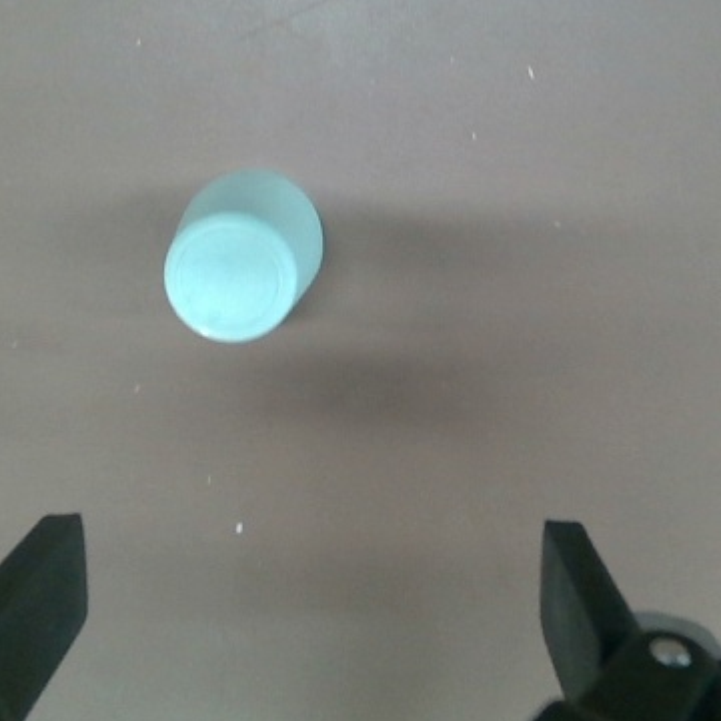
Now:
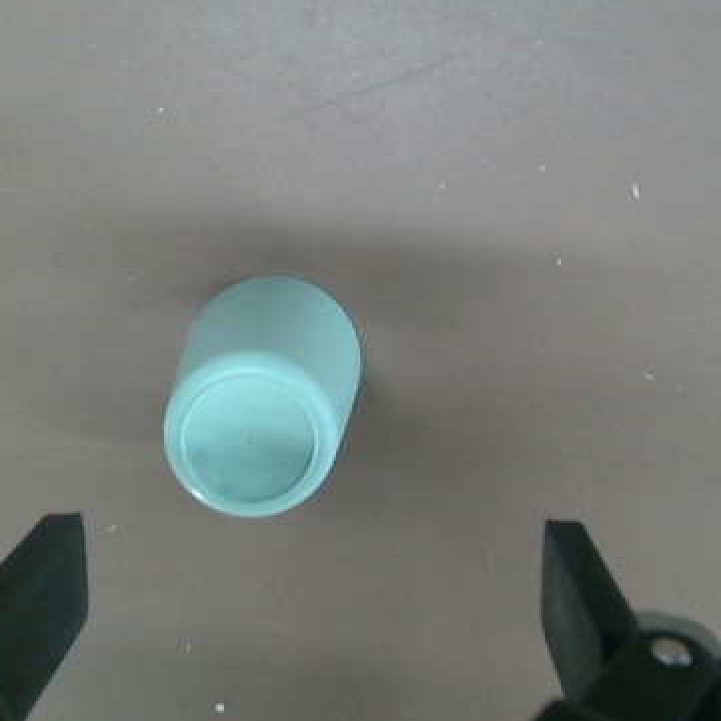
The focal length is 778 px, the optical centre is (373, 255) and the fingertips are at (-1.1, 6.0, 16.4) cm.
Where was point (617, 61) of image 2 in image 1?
out of view
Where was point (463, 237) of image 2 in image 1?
[395, 124]
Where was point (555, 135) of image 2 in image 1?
[461, 32]
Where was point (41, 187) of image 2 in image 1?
[47, 118]
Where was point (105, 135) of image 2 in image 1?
[95, 68]
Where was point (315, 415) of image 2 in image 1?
[283, 265]
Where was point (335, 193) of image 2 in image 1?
[287, 97]
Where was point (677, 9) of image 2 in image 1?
out of view
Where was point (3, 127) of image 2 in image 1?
[11, 71]
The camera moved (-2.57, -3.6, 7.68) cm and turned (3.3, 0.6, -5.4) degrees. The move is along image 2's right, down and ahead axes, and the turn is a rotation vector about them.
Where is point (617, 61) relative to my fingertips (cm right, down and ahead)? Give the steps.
Same point in image 1: out of view, so can't triangulate
Depth ≈ 31.2 cm
Right of the camera = (x − centre x) × depth ÷ focal length = (617 − 373) × 31.2 ÷ 778 = 9.8 cm
Down from the camera = (y − centre y) × depth ÷ focal length = (61 − 255) × 31.2 ÷ 778 = -7.8 cm
Offset = (right, down, depth) − fingertips = (9.8, -7.8, 31.2) − (-1.1, 6.0, 16.4) = (10.9, -13.8, 14.8) cm
If I closed now, would that point be between the fingertips? no
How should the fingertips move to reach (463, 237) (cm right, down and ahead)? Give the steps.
Same point in image 1: (395, 124)
Lens distortion: small
With the camera's turn undone = (395, 124) rotated by (-3.3, -0.6, 5.4) degrees = (397, 172)
Parallax in x = 397 − 463 = -66 px
Pixels from centre = 397 − 373 = 24 px
Depth = (focal length × move right − pixels from centre × move ahead) ÷ parallax = (778 × (-2.57) − 24 × 7.68) ÷ (-66) = (-1999.46 − 184.32) ÷ (-66) = -2183.78 ÷ (-66) = 33.1 cm
Right of the camera = (x − centre x) × depth ÷ focal length = (463 − 373) × 33.1 ÷ 778 = 3.8 cm
Down from the camera = (y − centre y) × depth ÷ focal length = (237 − 255) × 33.1 ÷ 778 = -0.8 cm
Offset = (right, down, depth) − fingertips = (3.8, -0.8, 33.1) − (-1.1, 6.0, 16.4) = (4.9, -6.8, 16.7) cm
If I closed now, would that point be between the fingertips? no
